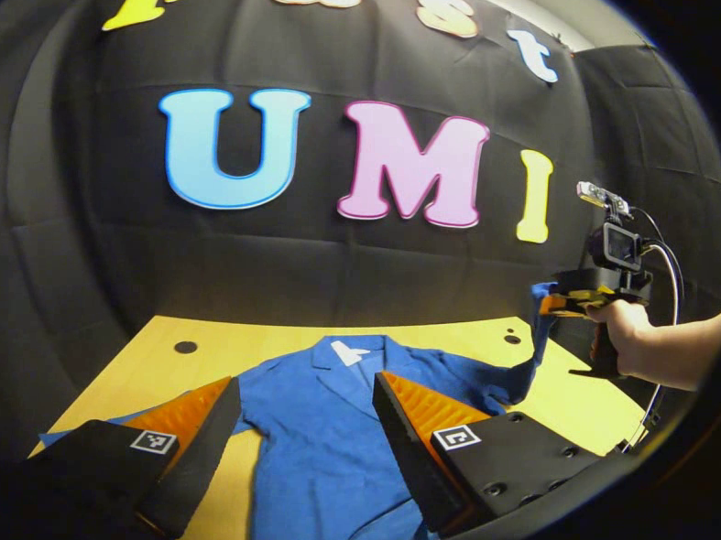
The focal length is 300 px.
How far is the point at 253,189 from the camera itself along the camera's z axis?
0.569 meters

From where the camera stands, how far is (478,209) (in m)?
0.716

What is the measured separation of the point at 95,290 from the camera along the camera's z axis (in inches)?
22.56

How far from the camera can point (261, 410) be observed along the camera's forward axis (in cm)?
40.9

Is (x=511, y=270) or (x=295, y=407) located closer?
(x=295, y=407)

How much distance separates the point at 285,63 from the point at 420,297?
2.431 feet

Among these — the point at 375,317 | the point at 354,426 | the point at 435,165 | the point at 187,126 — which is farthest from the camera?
the point at 375,317

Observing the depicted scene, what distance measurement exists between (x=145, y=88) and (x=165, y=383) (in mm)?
730

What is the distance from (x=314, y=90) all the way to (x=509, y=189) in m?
0.588

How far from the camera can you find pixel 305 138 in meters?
0.565

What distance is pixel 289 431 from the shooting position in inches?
14.47

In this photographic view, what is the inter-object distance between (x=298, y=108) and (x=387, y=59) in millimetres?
276

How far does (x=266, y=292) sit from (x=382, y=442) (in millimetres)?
471

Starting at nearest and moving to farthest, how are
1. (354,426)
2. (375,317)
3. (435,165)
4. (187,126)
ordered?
(354,426) → (187,126) → (435,165) → (375,317)

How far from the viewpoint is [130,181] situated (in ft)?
1.580

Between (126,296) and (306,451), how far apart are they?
648mm

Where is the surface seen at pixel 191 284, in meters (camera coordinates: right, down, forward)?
(-0.407, 0.045, 0.628)

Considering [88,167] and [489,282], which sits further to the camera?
[489,282]

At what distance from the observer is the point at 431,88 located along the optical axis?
1.908 ft

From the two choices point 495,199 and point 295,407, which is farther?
point 495,199

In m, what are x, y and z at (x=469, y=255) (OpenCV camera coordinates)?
(0.301, -0.040, 0.764)

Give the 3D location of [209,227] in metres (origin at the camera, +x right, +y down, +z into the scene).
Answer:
(-0.333, -0.107, 0.581)

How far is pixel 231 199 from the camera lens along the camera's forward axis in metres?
0.562
